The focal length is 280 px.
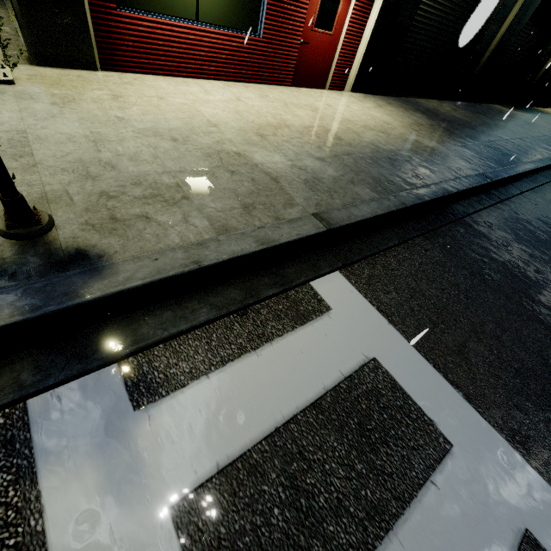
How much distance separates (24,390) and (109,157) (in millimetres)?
2683

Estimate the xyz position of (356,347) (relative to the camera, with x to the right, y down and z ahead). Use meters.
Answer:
(0.75, 0.66, 2.54)

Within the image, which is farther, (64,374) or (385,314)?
(385,314)

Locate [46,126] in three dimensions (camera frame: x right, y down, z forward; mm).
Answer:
(-2863, -1864, 3438)

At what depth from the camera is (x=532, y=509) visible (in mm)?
1940

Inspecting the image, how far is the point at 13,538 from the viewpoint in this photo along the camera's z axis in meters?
1.34

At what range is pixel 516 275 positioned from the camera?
13.2 ft

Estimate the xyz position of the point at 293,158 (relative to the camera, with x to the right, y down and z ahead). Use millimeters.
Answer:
(283, -1867, 4410)

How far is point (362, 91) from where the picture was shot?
9.12m

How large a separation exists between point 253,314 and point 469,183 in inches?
211

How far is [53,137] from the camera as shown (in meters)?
3.31

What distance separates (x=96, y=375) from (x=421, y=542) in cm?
233

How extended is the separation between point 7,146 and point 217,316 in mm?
3031

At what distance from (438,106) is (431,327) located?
38.1ft

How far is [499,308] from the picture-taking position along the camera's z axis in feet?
11.2

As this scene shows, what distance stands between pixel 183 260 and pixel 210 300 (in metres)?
0.42

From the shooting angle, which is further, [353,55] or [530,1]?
[530,1]

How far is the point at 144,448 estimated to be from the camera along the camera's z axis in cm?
169

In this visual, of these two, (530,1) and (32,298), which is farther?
(530,1)

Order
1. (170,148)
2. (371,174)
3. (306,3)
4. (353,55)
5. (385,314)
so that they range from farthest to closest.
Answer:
(353,55), (306,3), (371,174), (170,148), (385,314)

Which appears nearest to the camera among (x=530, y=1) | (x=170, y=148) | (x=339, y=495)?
(x=339, y=495)

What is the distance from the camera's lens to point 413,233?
4035 millimetres

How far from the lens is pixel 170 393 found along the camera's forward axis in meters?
1.93
